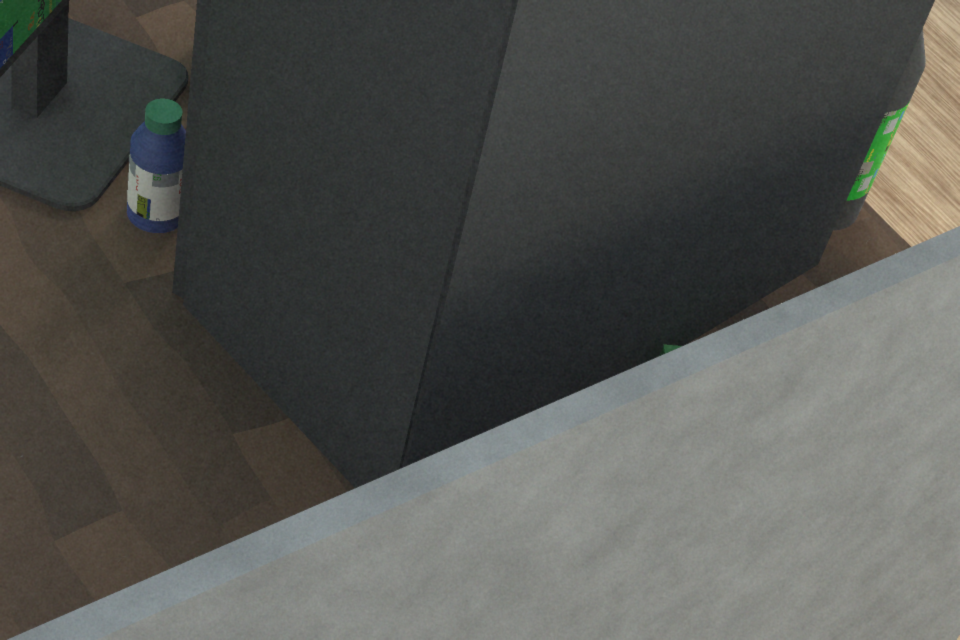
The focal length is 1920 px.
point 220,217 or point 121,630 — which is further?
point 220,217

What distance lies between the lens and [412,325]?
134.1 cm

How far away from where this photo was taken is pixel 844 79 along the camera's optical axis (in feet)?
4.993

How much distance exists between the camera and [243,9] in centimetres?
133.6

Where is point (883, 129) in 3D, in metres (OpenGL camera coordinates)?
(0.359, 0.169, -1.711)

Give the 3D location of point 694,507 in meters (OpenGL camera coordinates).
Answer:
(0.142, -0.125, -1.277)

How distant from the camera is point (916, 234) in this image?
293.2 centimetres

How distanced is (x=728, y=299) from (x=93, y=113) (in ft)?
1.928

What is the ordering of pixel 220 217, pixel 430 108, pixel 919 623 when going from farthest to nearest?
pixel 919 623 → pixel 220 217 → pixel 430 108

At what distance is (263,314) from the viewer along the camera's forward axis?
4.922 ft

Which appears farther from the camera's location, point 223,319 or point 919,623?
point 919,623

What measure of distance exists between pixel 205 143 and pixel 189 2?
0.444 metres

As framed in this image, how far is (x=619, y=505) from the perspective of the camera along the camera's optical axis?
1.201 metres

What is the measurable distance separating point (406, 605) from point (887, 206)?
6.531 feet

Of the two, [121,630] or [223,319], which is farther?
[223,319]

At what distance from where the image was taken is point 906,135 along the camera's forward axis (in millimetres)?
3087

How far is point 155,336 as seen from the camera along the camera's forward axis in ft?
5.159

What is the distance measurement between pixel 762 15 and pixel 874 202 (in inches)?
65.80

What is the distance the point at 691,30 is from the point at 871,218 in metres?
0.593

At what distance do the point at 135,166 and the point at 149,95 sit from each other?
164 millimetres

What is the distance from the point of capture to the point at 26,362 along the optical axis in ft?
5.023

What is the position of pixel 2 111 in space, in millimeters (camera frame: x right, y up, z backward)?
(-422, 184, -1701)

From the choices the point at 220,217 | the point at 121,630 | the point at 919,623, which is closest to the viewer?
the point at 121,630
